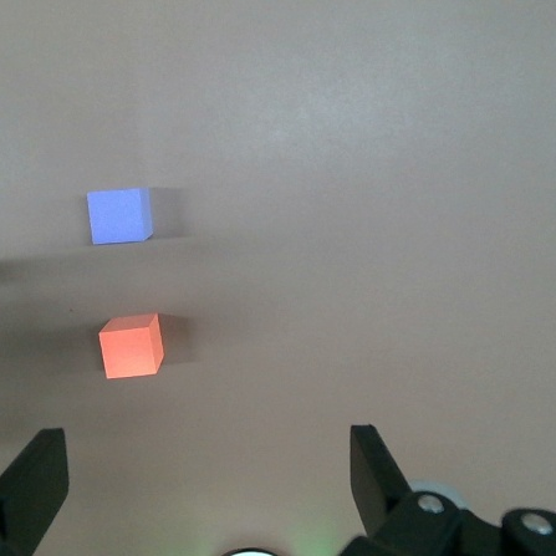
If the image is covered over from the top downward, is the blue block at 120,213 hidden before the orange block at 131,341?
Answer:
yes
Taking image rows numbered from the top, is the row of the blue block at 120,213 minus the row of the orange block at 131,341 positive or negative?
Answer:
negative
